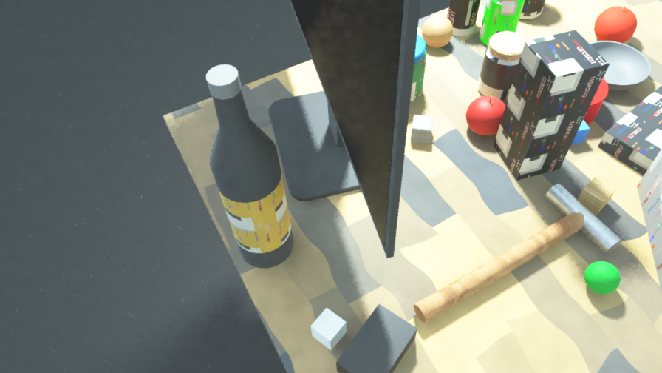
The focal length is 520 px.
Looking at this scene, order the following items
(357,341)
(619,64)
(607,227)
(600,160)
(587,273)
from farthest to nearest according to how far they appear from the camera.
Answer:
1. (619,64)
2. (600,160)
3. (607,227)
4. (587,273)
5. (357,341)

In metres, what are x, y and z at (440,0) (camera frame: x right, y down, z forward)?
(0.454, -0.769, 2.152)

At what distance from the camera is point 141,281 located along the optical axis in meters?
1.405

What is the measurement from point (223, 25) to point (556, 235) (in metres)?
1.752

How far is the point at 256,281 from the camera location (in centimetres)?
68.9

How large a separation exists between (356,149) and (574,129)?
0.321m

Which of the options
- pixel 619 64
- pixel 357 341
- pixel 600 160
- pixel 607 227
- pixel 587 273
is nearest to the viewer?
pixel 357 341

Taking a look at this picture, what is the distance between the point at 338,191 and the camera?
0.765 m

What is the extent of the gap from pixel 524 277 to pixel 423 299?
0.142m

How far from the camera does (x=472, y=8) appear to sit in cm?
94.7

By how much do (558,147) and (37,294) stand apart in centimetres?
133.5

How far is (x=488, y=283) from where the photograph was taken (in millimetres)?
656

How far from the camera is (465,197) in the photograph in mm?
759

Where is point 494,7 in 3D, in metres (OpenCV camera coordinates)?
(0.284, -0.310, 0.902)

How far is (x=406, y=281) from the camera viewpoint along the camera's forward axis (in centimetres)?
68.0

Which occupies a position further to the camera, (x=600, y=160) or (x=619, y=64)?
(x=619, y=64)

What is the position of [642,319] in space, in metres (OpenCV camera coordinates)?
(0.381, 0.162, 0.636)

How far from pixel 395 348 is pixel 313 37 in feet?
1.418

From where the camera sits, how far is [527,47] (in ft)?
2.168

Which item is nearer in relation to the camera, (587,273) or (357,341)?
(357,341)

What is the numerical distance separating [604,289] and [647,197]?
0.174 m

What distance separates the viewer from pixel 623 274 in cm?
67.3

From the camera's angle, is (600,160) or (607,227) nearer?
(607,227)
